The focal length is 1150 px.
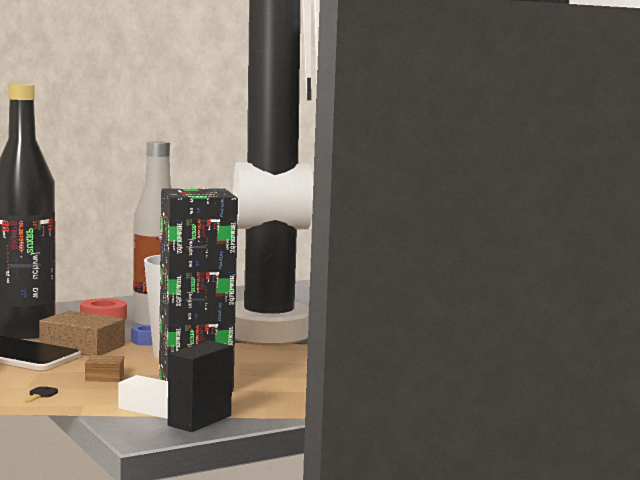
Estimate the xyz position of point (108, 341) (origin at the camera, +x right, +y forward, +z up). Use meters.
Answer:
(-0.245, 1.328, -0.118)

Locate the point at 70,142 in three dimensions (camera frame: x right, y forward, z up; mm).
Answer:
(-973, 4473, 380)

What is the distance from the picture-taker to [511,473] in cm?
77.0

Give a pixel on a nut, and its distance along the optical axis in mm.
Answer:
[141,335], 1362 mm

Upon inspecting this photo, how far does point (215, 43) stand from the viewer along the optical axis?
4.025 meters

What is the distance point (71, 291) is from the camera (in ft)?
15.012

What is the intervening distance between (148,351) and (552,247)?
696mm

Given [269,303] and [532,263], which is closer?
[532,263]

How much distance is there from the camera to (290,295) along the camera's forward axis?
140.8cm

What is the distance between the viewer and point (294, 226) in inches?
54.85

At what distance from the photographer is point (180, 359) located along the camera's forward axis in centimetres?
107.0

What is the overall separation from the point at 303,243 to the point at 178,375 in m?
2.858

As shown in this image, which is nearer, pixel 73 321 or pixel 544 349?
pixel 544 349

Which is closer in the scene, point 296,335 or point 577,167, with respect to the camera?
point 577,167

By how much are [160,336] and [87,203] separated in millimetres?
3327

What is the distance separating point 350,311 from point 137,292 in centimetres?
82.1

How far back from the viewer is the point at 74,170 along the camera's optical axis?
4480 mm

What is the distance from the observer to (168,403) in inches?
42.75

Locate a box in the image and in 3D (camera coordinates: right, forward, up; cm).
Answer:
(197,270), at (-12.5, 116.7, -3.1)
